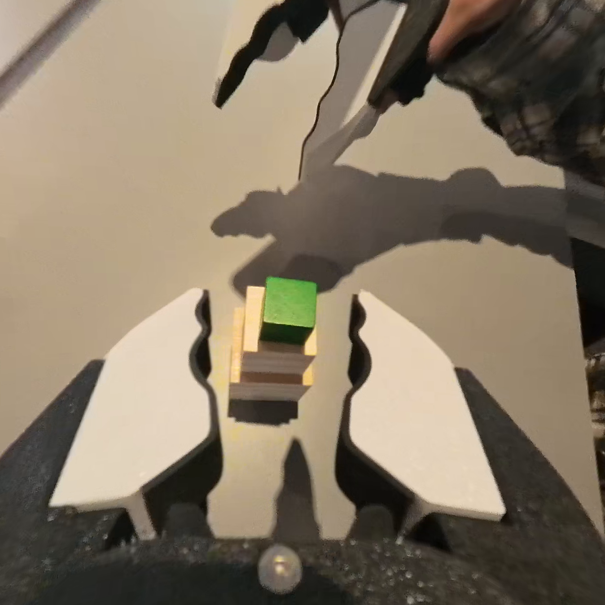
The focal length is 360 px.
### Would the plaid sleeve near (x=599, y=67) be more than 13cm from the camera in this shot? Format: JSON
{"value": true}

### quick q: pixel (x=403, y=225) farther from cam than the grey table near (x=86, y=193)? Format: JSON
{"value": true}

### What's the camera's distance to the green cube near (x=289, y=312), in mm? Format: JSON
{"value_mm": 171}

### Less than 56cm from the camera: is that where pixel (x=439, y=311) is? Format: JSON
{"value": true}

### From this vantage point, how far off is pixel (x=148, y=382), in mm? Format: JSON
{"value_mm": 81}

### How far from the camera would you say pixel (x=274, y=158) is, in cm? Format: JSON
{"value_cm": 37.1}

